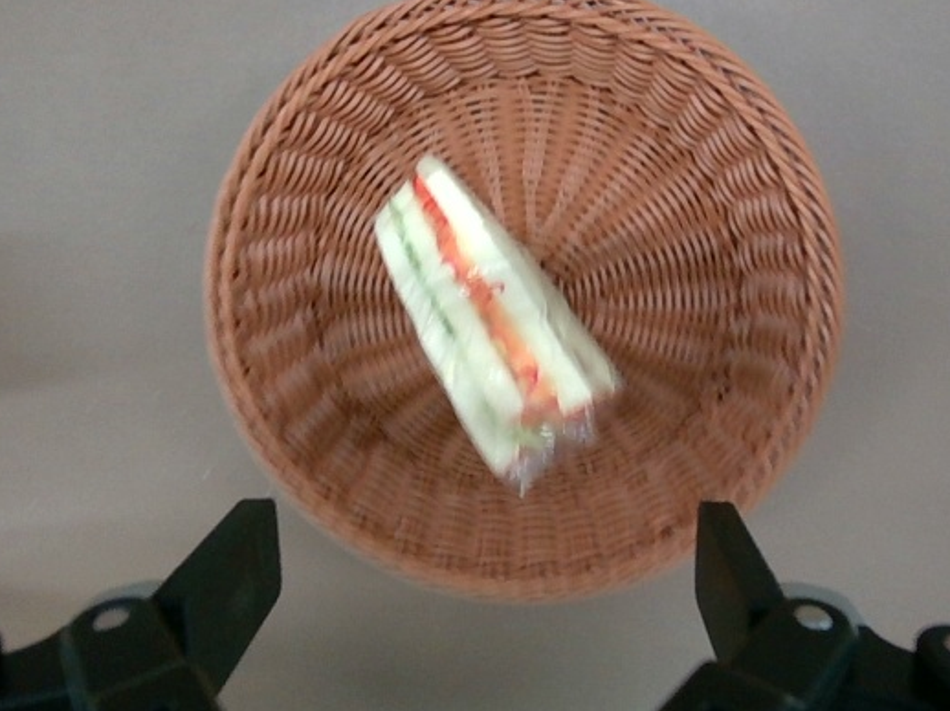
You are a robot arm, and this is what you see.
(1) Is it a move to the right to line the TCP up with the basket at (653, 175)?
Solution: yes
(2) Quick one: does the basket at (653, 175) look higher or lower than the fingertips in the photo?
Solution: The basket at (653, 175) is higher in the photo.
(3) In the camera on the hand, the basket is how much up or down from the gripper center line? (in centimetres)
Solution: A correction of 7 cm up.
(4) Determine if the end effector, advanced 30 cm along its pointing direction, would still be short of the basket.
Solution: no
